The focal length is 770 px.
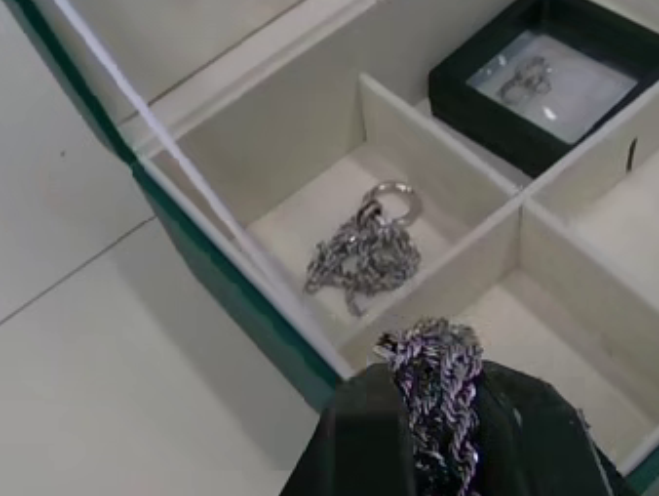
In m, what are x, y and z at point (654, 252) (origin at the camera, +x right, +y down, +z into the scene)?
(0.108, 0.002, 0.251)

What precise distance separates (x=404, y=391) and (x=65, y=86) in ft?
0.589

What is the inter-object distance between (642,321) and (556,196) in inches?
1.98

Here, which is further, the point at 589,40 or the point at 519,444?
the point at 589,40

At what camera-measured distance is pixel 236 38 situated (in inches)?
10.33

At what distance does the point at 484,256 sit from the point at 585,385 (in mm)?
51

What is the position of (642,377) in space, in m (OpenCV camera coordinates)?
(0.094, 0.039, 0.223)

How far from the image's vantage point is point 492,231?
0.753ft

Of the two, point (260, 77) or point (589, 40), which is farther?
point (589, 40)

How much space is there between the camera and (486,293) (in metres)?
0.248

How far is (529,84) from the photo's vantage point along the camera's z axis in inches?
11.42

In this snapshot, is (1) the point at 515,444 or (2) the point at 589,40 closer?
(1) the point at 515,444

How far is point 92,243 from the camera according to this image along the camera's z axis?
30.6cm

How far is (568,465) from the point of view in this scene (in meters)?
0.069

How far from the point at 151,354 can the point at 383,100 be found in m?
0.119

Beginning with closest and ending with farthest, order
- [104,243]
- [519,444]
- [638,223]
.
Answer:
[519,444] < [638,223] < [104,243]

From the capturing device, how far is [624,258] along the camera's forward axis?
251mm

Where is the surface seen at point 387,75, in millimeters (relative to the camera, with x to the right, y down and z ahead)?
(20, -60, 276)

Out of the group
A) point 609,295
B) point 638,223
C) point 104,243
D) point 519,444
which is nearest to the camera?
point 519,444

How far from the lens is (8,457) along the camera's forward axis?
0.855 ft

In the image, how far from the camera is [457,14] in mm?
282

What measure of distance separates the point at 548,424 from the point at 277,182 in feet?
0.679

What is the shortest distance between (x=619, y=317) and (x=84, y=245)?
7.91 inches
